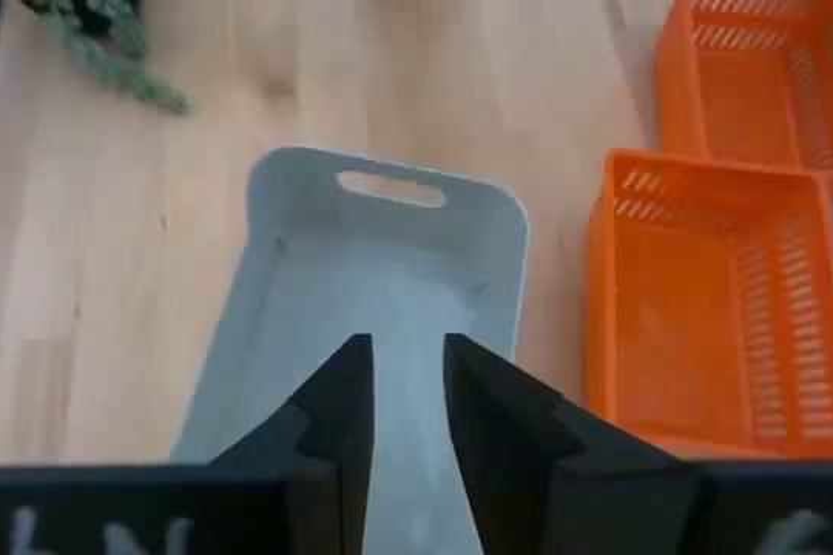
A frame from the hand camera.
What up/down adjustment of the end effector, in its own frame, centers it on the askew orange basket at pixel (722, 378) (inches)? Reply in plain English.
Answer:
3.9 inches down in the wrist view.
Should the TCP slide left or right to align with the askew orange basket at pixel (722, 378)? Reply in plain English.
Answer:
Easy: right.
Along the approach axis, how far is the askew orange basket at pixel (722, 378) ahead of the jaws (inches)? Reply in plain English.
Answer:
The askew orange basket at pixel (722, 378) is 6.1 inches ahead.
